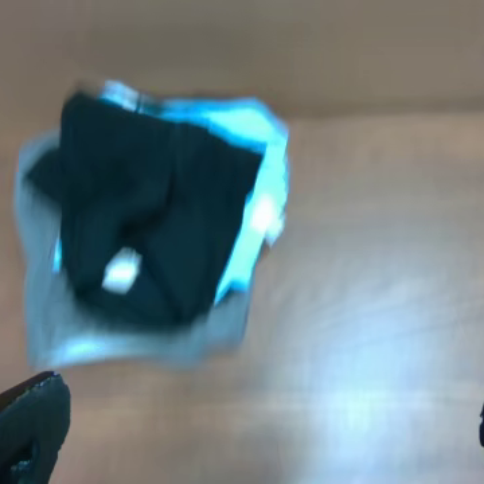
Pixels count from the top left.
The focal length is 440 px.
The real width of the dark cloth at x=147, y=182 is roughly 0.20 metres.
Of the dark cloth at x=147, y=182 and the light blue garment at x=239, y=120, the one sitting further away is the light blue garment.
The range from the camera to the fabric at x=71, y=336 is 0.44 metres.
